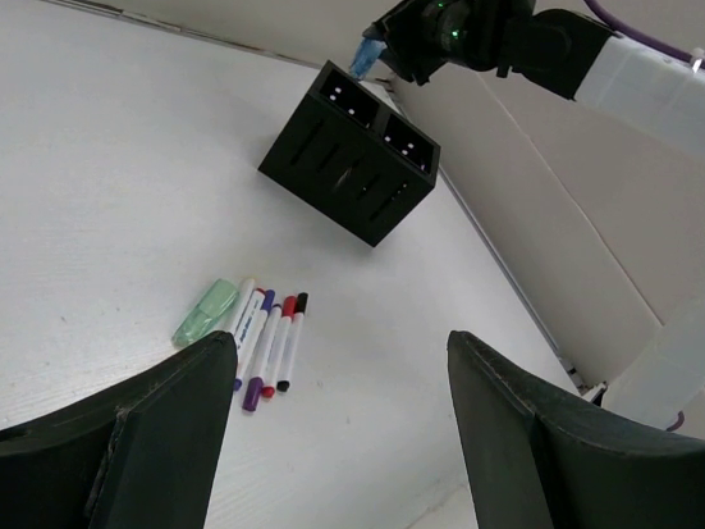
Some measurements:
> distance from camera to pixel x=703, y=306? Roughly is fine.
Estimated at 424 millimetres.
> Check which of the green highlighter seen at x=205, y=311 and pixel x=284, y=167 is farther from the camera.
Pixel x=284, y=167, by depth.
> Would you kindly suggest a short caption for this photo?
Robot arm beside an organiser and pens
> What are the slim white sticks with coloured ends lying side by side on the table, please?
Markers
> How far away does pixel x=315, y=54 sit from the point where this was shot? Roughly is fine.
About 926 millimetres.
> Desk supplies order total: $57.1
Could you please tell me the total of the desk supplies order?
The desk supplies order total is $57.1.
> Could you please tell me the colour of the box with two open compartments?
The box is black.
